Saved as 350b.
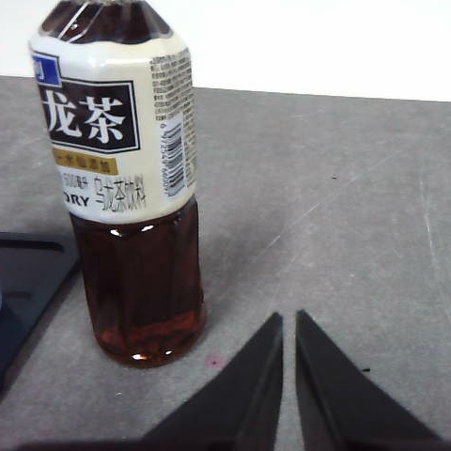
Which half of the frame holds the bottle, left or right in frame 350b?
left
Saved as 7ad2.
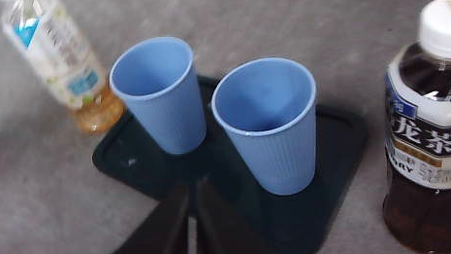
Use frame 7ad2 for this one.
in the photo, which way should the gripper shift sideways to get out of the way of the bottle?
right
